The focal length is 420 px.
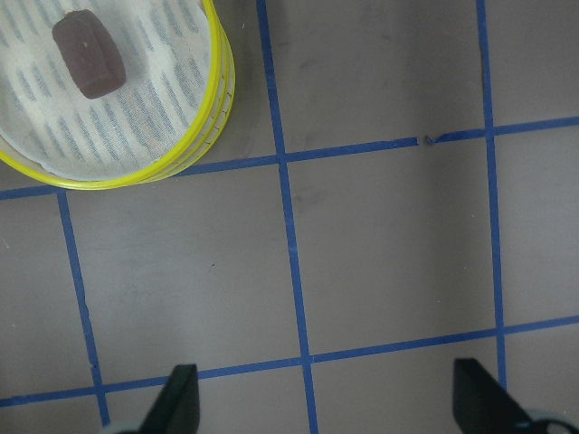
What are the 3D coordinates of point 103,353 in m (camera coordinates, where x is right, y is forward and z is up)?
(-0.221, 0.483, -0.162)

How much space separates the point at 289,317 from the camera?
0.49 meters

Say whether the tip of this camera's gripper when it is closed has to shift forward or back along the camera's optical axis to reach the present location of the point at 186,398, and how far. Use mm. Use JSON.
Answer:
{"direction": "back", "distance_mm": 31}

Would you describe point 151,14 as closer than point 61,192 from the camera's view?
Yes

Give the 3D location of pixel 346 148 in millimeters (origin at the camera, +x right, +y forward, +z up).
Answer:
(57, 467, 73)

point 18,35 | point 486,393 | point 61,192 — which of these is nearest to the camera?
point 486,393

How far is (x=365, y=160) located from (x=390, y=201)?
0.06 metres

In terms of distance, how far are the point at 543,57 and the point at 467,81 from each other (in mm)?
89

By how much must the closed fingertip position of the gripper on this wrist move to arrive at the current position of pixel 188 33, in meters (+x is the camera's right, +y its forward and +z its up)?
(-0.102, 0.198, 0.214)

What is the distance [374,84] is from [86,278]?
1.269 ft

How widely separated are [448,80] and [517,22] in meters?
0.10

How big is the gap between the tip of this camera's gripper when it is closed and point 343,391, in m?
0.38

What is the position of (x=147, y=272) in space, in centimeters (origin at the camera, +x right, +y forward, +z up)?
(-16.7, 47.3, -6.6)

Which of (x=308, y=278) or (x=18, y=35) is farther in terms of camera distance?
(x=308, y=278)

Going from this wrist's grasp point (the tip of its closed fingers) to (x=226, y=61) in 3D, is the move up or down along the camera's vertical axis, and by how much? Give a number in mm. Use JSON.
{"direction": "up", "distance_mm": 199}

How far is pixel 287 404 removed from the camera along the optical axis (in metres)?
0.51

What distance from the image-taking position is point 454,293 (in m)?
0.50

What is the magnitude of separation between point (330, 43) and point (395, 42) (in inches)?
2.80

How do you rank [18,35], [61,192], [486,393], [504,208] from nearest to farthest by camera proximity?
1. [486,393]
2. [18,35]
3. [61,192]
4. [504,208]

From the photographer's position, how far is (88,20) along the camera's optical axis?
33.5 cm

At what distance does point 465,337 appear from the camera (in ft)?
1.66

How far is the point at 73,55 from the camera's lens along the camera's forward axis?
33.6 centimetres

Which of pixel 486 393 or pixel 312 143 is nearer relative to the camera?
pixel 486 393

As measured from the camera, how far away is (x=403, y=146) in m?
0.47

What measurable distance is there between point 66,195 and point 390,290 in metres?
0.38

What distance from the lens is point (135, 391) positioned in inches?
19.34

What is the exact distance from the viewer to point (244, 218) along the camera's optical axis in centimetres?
47.1
